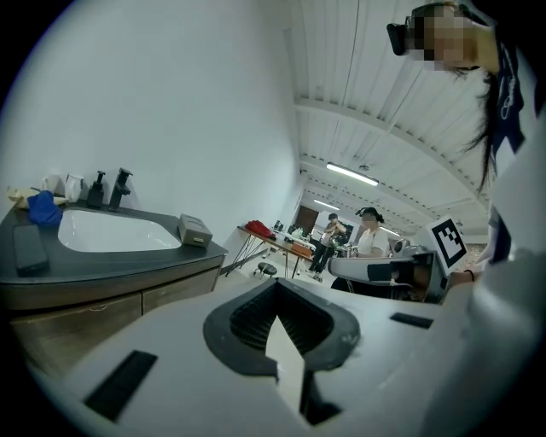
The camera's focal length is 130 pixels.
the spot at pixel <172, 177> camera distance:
60.5 centimetres
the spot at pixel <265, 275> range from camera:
212.8 centimetres
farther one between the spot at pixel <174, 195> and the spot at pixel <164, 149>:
the spot at pixel <174, 195>
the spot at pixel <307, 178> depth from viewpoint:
417.9 centimetres
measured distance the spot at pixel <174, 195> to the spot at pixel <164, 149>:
27.7 centimetres
